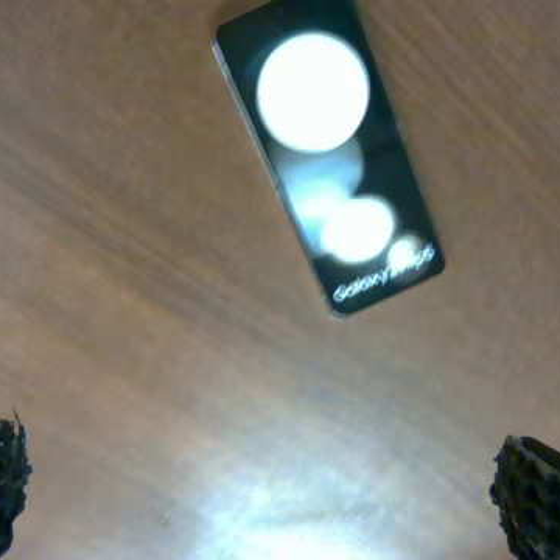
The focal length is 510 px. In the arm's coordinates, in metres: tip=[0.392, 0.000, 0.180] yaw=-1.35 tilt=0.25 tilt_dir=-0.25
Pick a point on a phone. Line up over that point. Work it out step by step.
Phone: pixel (293, 49)
Where the gripper would land: (231, 261)
Gap right in the picture ≈ 0.030 m
Gap up in the picture ≈ 0.108 m
Picture right, in the arm's axes = (cos(yaw), sin(yaw)) = (cos(-1.35), sin(-1.35)) = (0.219, -0.976)
Picture up, in the arm's axes = (-sin(yaw), cos(yaw)) = (0.976, 0.219)
Move = gap right · picture right + gap up · picture up = 0.030 · (0.219, -0.976) + 0.108 · (0.976, 0.219) = (0.112, -0.006) m
Goal = tip + move = (0.392, 0.000) + (0.112, -0.006) = (0.504, -0.006) m
Distance to move = √(0.112² + (-0.006)²) = 0.112 m
Lined up already (within 0.02 m)? 0.112 ≥ 0.02, so no
